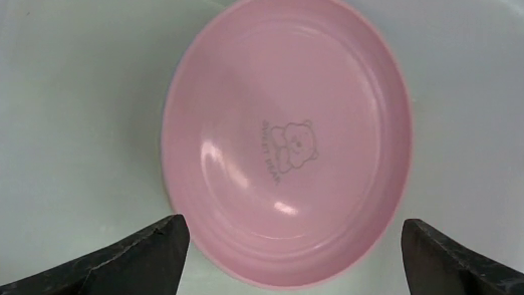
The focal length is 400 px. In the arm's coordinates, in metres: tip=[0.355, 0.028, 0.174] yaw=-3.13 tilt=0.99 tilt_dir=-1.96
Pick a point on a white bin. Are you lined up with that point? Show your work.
White bin: pixel (98, 15)
Where the gripper would land if lowered straight down: (207, 207)
Error right in the image: about -0.061 m
Error up in the image: about 0.123 m
Image right, in the arm's axes = (cos(yaw), sin(yaw)) = (cos(-3.13), sin(-3.13)) = (-1.000, -0.012)
Image up, in the arm's axes = (-sin(yaw), cos(yaw)) = (0.012, -1.000)
Move = error right * image right + error up * image up = -0.061 * (-1.000, -0.012) + 0.123 * (0.012, -1.000) = (0.062, -0.122) m
Goal = tip + move = (0.355, 0.028) + (0.062, -0.122) = (0.417, -0.094) m
Length of the move = sqrt(0.062^2 + (-0.122)^2) = 0.137 m
Lined up (within 0.02 m)? 0.137 >= 0.02, so no
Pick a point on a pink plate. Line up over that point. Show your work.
Pink plate: pixel (288, 127)
Where the gripper would land if lowered straight down: (207, 207)
Error right in the image: about 0.060 m
Error up in the image: about 0.055 m
Image right, in the arm's axes = (cos(yaw), sin(yaw)) = (cos(-3.13), sin(-3.13)) = (-1.000, -0.012)
Image up, in the arm's axes = (-sin(yaw), cos(yaw)) = (0.012, -1.000)
Move = error right * image right + error up * image up = 0.060 * (-1.000, -0.012) + 0.055 * (0.012, -1.000) = (-0.059, -0.056) m
Goal = tip + move = (0.355, 0.028) + (-0.059, -0.056) = (0.296, -0.028) m
Length of the move = sqrt((-0.059)^2 + (-0.056)^2) = 0.081 m
Lined up before moving (within 0.02 m)? 0.081 >= 0.02, so no
